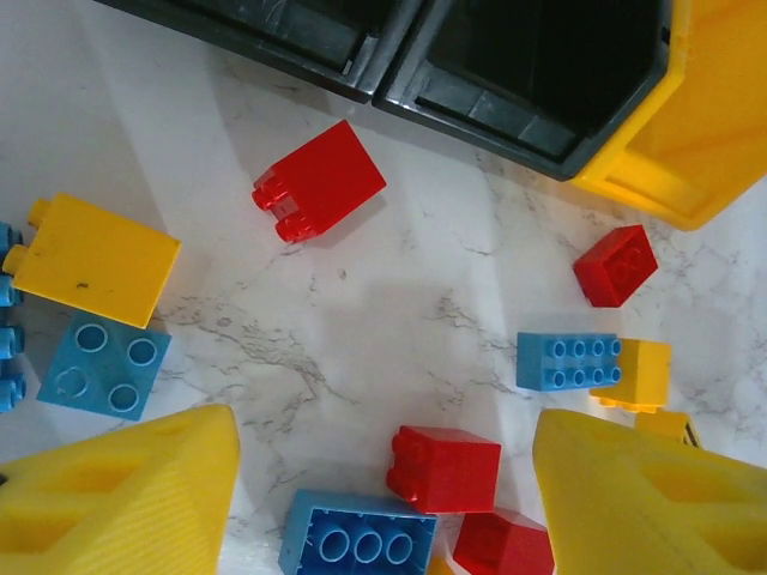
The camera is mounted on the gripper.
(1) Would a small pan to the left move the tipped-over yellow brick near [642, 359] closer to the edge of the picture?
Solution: yes
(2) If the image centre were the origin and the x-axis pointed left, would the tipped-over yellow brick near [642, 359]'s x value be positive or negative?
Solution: negative
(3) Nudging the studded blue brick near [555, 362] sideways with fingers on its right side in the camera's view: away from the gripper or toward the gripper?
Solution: toward the gripper
